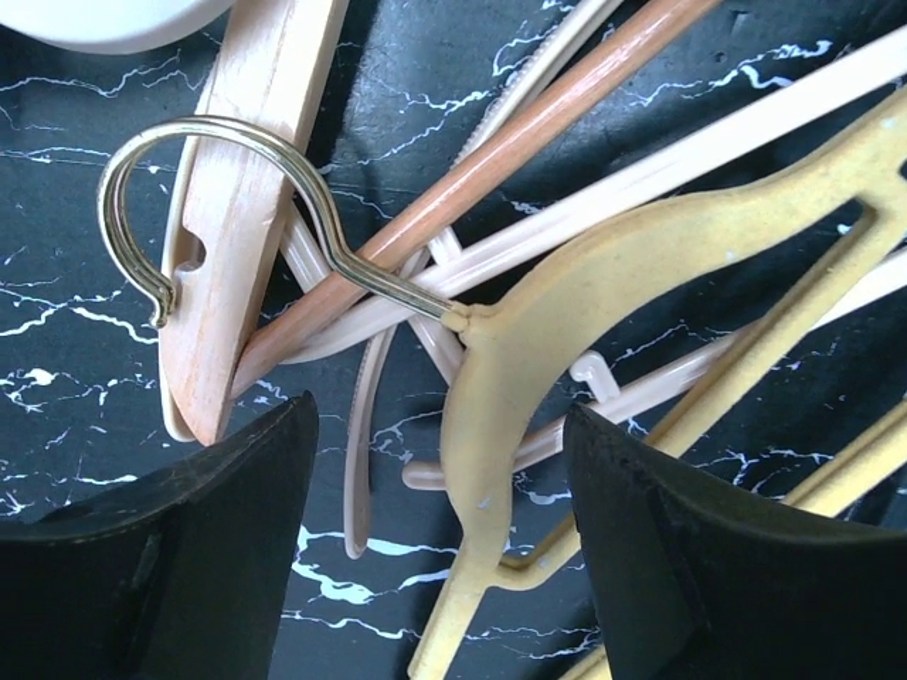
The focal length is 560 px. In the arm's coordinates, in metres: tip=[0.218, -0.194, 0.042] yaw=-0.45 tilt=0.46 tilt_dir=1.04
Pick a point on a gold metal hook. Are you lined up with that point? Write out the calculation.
Gold metal hook: pixel (128, 255)
Where the gripper would land: (436, 414)
Error right in the picture ≈ -0.066 m
Error up in the picture ≈ 0.047 m
Picture right, in the arm's axes = (cos(yaw), sin(yaw)) = (cos(-0.45), sin(-0.45)) = (0.900, -0.435)
Picture up, in the arm's axes = (-sin(yaw), cos(yaw)) = (0.435, 0.900)
Move = error right · picture right + error up · picture up = -0.066 · (0.900, -0.435) + 0.047 · (0.435, 0.900) = (-0.039, 0.071) m
Goal = tip + move = (0.218, -0.194) + (-0.039, 0.071) = (0.179, -0.123) m
Length of the move = √((-0.039)² + 0.071²) = 0.081 m
Lined up (within 0.02 m)? 0.081 ≥ 0.02, so no
